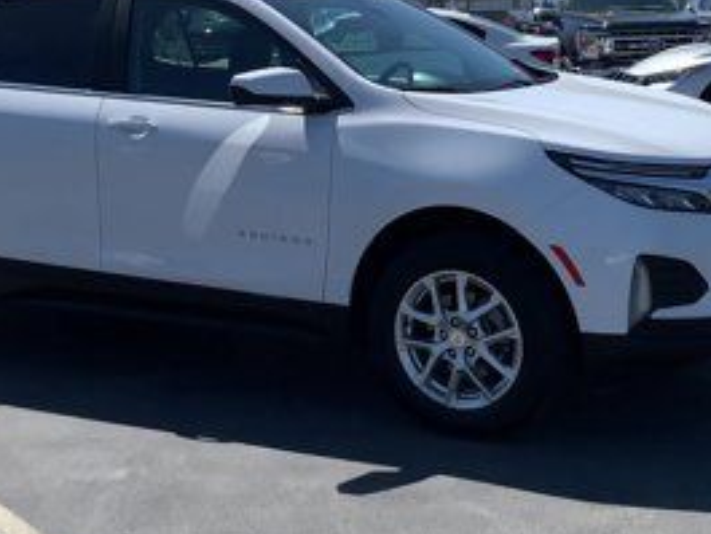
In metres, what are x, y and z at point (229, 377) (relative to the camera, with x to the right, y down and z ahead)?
(-0.56, 0.49, 5.98)

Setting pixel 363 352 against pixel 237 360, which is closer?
pixel 363 352

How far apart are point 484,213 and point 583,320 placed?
0.51 m

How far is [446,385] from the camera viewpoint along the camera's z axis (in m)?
5.01

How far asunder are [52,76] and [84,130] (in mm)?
417

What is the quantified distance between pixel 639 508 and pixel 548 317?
2.35 feet

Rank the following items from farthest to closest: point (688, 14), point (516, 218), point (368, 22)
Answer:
point (688, 14)
point (368, 22)
point (516, 218)

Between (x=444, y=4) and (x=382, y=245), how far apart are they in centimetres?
3641

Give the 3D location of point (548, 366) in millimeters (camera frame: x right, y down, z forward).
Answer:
(685, 350, 4742)

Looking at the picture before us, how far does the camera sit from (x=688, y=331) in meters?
4.66

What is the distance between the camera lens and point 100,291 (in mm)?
5695

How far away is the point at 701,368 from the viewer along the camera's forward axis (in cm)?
597

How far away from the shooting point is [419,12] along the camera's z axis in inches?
244

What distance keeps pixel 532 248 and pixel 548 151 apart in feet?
1.15

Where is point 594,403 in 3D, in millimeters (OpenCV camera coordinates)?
(978, 557, 5488)

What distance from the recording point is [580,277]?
462cm

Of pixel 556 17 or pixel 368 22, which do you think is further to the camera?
pixel 556 17

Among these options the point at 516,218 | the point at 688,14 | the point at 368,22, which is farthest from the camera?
the point at 688,14

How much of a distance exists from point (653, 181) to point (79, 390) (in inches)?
105

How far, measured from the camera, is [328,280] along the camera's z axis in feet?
16.7

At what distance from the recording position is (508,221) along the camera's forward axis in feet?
15.4

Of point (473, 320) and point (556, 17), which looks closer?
point (473, 320)

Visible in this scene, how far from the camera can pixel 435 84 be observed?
5.27 meters
